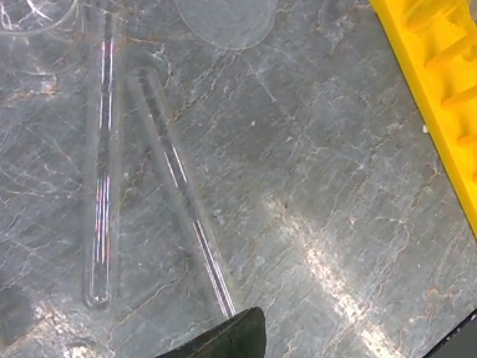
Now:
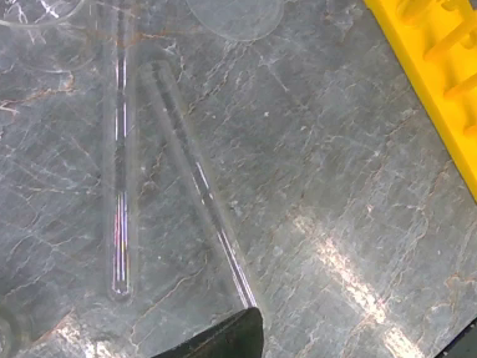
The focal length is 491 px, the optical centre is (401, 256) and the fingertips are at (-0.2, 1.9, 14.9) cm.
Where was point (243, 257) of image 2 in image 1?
[224, 265]
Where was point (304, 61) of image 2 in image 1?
[293, 72]
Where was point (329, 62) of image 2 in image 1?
[318, 74]
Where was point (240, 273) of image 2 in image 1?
[221, 282]
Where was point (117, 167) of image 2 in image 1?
[99, 172]
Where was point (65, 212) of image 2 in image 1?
[44, 216]
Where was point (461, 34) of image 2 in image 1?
[463, 47]
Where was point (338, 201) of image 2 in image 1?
[321, 212]
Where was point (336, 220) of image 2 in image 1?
[319, 231]
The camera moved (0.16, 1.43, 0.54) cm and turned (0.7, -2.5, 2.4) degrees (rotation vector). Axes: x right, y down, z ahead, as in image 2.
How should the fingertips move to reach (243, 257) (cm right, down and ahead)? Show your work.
Same point in image 1: (224, 265)
Lens distortion: small
With the camera's turn undone = (224, 265) rotated by (-0.7, 2.5, -2.4) degrees = (248, 278)
Parallax in y = 278 − 257 = 21 px
Pixels from centre = 278 − 256 = 22 px
Depth = (focal length × move down − pixels from centre × move ahead) / parallax = (491 × 1.43 − 22 × 0.54) / 21 = (702.13 − 11.88) / 21 = 690.25 / 21 = 32.9 cm
Right of the camera = (x − centre x) × depth / focal length = (243 − 401) × 32.9 / 491 = -10.6 cm
Down from the camera = (y − centre y) × depth / focal length = (257 − 256) × 32.9 / 491 = 0.1 cm
From the fingertips = (right, down, depth) − fingertips = (-10.6, 0.1, 32.9) − (-0.2, 1.9, 14.9) = (-10.4, -1.8, 18.0) cm
Between the fingers? no
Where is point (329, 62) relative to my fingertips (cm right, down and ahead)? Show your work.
Same point in image 1: (318, 74)
Lens distortion: small
With the camera's turn undone = (318, 74) rotated by (-0.7, 2.5, -2.4) degrees = (333, 85)
Parallax in y = 85 − 62 = 23 px
Pixels from centre = 85 − 256 = -171 px
Depth = (focal length × move down − pixels from centre × move ahead) / parallax = (491 × 1.43 − (-171) × 0.54) / 23 = (702.13 − (-92.34)) / 23 = 794.47 / 23 = 34.5 cm
Right of the camera = (x − centre x) × depth / focal length = (329 − 401) × 34.5 / 491 = -5.1 cm
Down from the camera = (y − centre y) × depth / focal length = (62 − 256) × 34.5 / 491 = -13.6 cm
From the fingertips = (right, down, depth) − fingertips = (-5.1, -13.6, 34.5) − (-0.2, 1.9, 14.9) = (-4.9, -15.5, 19.6) cm
Between the fingers? no
